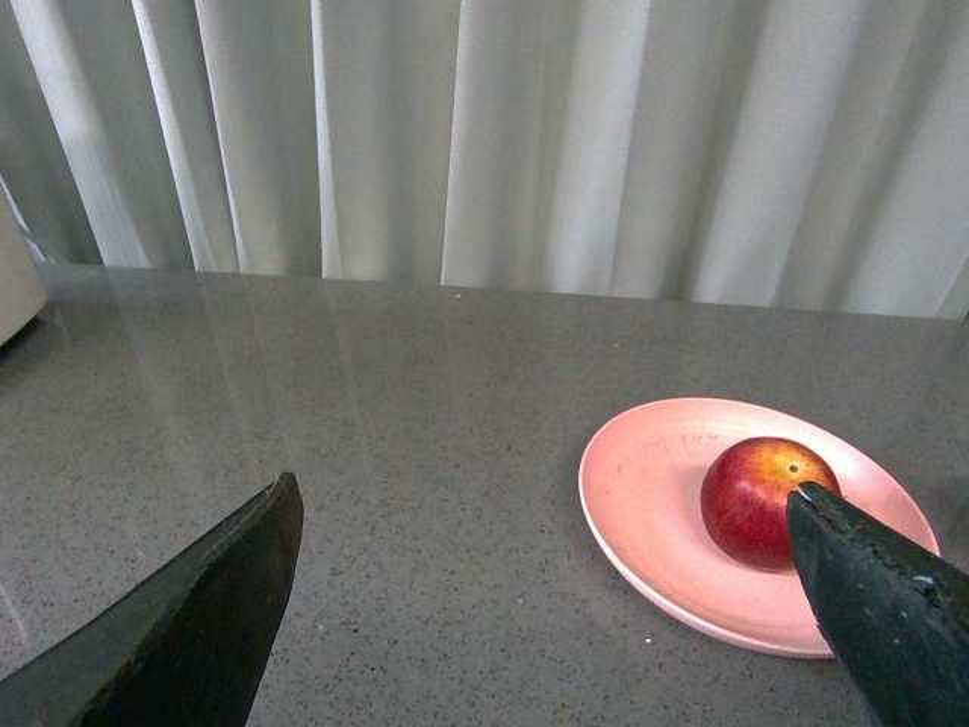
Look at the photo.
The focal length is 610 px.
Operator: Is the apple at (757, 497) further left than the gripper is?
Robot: No.
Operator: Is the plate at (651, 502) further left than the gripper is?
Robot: No.
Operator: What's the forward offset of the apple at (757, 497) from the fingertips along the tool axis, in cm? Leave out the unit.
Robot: 19.2
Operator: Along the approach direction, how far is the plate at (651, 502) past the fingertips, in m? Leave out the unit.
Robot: 0.250
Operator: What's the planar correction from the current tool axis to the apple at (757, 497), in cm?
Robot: right by 15.3, then down by 17.2
